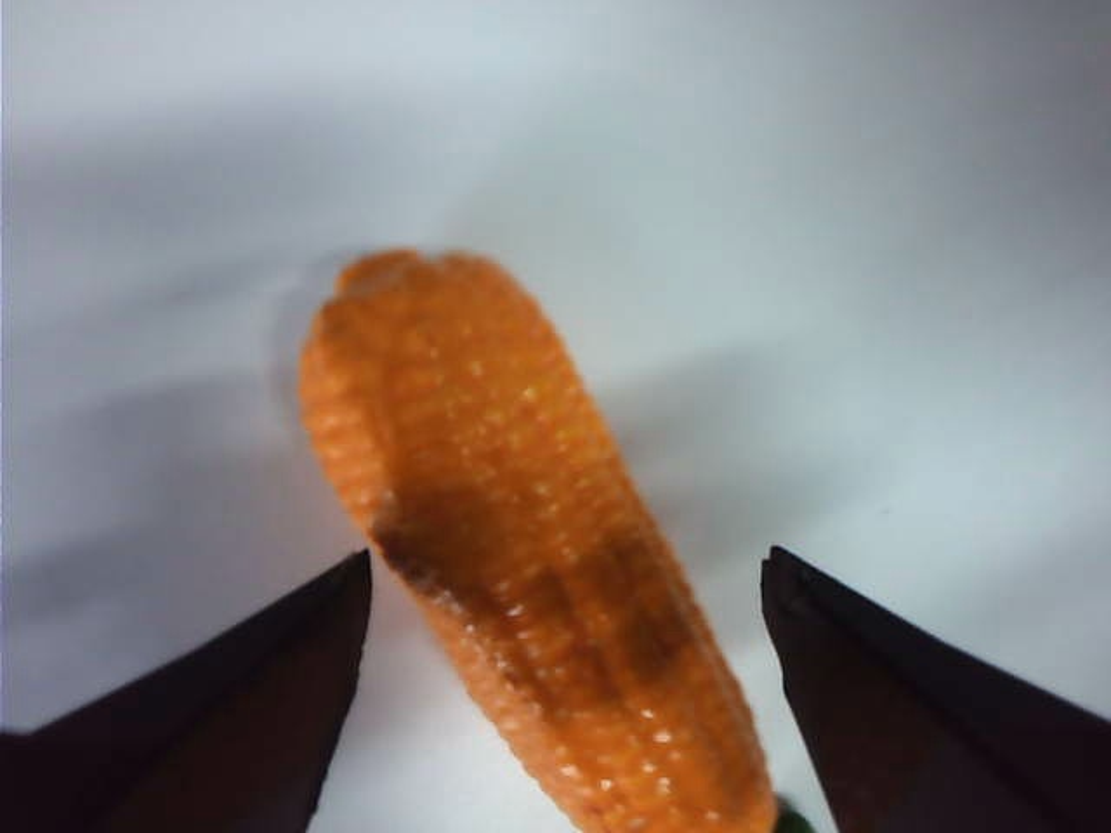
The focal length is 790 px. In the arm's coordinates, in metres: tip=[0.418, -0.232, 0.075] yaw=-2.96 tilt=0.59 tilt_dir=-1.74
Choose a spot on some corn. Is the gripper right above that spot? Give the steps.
Corn: pixel (523, 557)
Where the gripper would land: (566, 576)
Offset right in the image: about -0.008 m
Offset up in the image: about 0.002 m
Image right, in the arm's axes = (cos(yaw), sin(yaw)) = (cos(-2.96), sin(-2.96)) = (-0.984, -0.181)
Image up, in the arm's axes = (-sin(yaw), cos(yaw)) = (0.181, -0.984)
Move = offset right * image right + offset up * image up = -0.008 * (-0.984, -0.181) + 0.002 * (0.181, -0.984) = (0.008, -0.001) m
New position = tip + move = (0.418, -0.232) + (0.008, -0.001) = (0.426, -0.233) m
Length of the move = sqrt(0.008^2 + (-0.001)^2) = 0.008 m
Lined up (within 0.02 m)? 0.008 < 0.02, so yes
